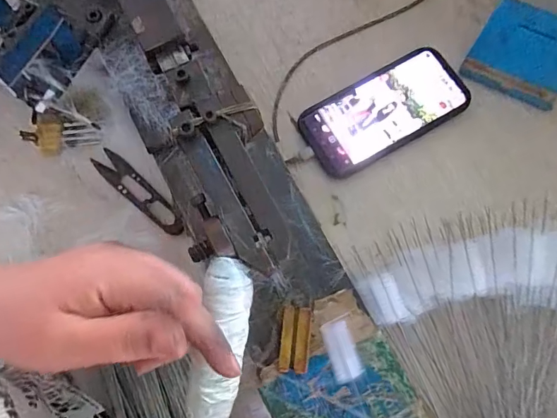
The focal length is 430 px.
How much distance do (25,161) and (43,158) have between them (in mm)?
17

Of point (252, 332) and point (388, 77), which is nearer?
point (252, 332)

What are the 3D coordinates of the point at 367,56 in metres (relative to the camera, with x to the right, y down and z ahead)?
(0.094, -0.161, 0.454)

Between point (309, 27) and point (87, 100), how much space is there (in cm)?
24.8

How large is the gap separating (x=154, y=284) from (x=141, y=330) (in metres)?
0.024

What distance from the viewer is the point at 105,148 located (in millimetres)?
432

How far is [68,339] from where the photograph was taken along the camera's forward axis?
7.41 inches

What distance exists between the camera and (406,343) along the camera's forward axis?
383 millimetres

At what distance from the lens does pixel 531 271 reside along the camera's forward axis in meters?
0.325

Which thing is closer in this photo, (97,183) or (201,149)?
(201,149)

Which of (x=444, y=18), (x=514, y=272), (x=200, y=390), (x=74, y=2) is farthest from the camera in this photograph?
(x=444, y=18)

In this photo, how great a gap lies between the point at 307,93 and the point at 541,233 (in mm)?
250

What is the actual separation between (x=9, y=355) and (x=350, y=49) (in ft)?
1.341

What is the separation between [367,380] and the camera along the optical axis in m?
0.333

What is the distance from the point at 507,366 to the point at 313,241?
191 millimetres

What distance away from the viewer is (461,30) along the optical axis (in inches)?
18.35

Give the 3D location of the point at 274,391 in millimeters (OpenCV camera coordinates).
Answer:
(-3, 142, 332)

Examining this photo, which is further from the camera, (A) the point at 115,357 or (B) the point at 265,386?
(B) the point at 265,386

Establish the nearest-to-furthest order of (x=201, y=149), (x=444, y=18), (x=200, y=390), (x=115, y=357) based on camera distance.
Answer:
(x=115, y=357)
(x=200, y=390)
(x=201, y=149)
(x=444, y=18)

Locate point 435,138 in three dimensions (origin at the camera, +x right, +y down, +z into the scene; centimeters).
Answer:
(15.9, -7.1, 43.4)

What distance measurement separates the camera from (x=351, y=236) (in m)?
0.411

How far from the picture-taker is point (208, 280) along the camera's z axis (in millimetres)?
250

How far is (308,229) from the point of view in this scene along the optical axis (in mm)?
369
